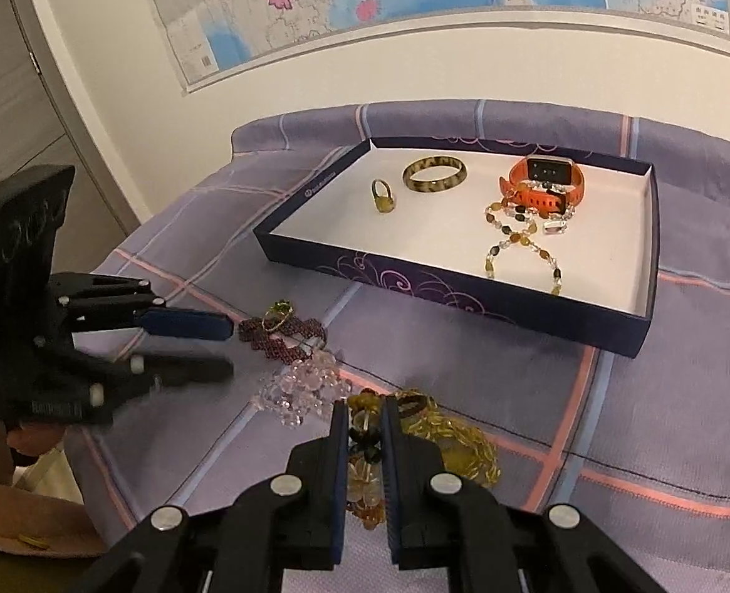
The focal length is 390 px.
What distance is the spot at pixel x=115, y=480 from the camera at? 19.7 centimeters, roughly.
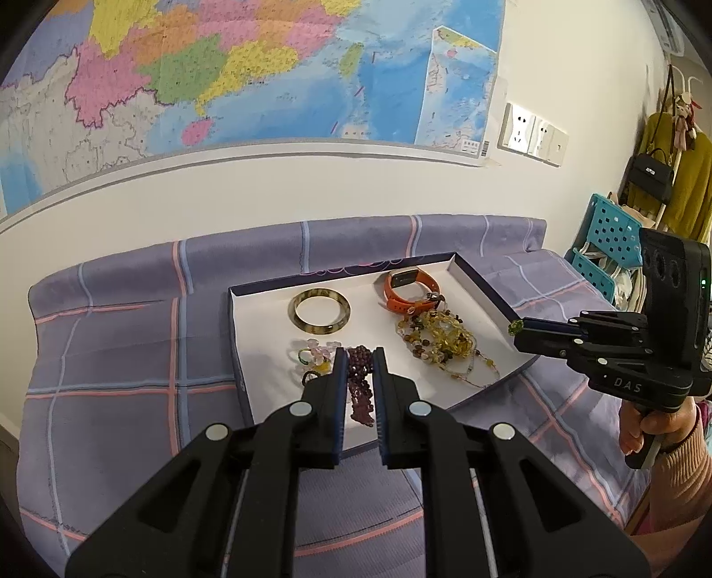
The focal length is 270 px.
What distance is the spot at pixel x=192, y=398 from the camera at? 19.2 centimeters, roughly.
